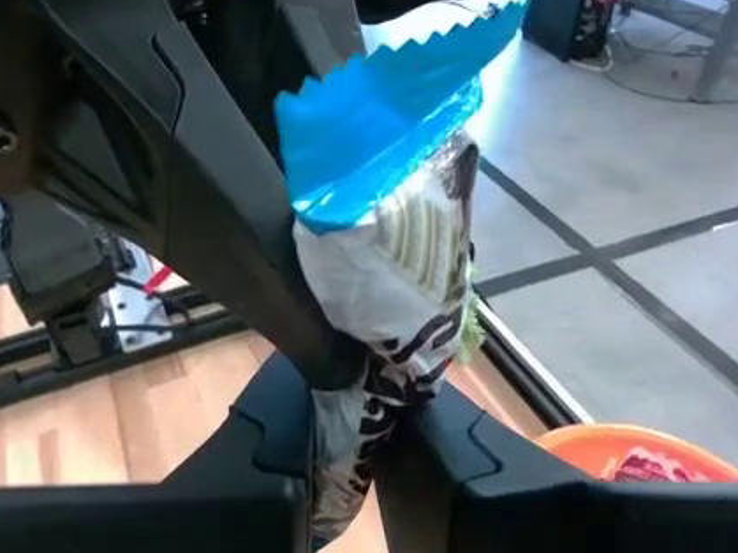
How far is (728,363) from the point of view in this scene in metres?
1.747

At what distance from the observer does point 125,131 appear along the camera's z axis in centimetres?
8.4

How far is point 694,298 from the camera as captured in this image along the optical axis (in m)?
1.953

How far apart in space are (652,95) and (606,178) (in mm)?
946

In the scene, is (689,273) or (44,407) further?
(689,273)

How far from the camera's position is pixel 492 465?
0.064 metres

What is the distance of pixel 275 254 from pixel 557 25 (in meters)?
3.800

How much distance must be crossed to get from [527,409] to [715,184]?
2.367 meters

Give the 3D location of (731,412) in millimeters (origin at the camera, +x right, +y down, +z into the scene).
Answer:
(944, 358, 1617)

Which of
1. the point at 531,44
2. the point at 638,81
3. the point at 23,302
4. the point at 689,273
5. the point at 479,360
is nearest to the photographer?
the point at 23,302

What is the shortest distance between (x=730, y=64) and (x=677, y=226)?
1.782m

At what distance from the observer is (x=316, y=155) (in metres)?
0.064

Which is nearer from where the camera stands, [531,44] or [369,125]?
[369,125]

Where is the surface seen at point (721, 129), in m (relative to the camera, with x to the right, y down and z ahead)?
(1.627, -0.686, 2.859)

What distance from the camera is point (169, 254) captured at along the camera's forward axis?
8.6 cm

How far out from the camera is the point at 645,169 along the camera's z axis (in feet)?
8.459

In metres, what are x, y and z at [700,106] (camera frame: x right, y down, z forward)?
(1.637, -0.849, 3.048)

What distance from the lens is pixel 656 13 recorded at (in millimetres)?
3573

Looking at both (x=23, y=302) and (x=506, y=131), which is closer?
(x=23, y=302)

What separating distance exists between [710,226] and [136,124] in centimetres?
254.5

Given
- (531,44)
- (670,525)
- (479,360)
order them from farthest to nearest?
(531,44) > (479,360) > (670,525)

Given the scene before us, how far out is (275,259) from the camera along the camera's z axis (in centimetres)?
7.3
